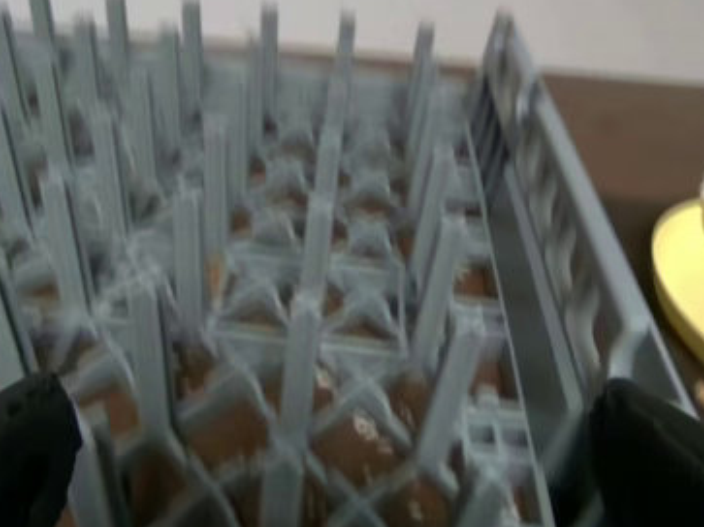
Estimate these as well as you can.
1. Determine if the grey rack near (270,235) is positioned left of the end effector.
Yes
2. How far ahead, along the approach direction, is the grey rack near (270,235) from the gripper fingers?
Around 23.5 centimetres
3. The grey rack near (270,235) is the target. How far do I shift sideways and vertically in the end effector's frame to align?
3.5 centimetres to the left, 10.9 centimetres down
